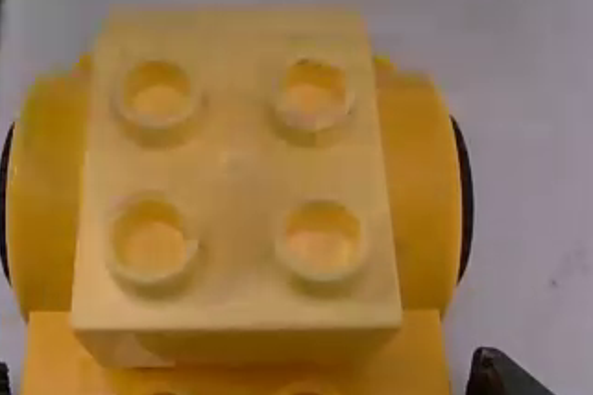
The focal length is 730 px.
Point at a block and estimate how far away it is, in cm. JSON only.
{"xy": [237, 246], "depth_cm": 7.3}
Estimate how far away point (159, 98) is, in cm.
8.3
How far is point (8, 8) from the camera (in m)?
0.145
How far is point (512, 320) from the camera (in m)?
0.110
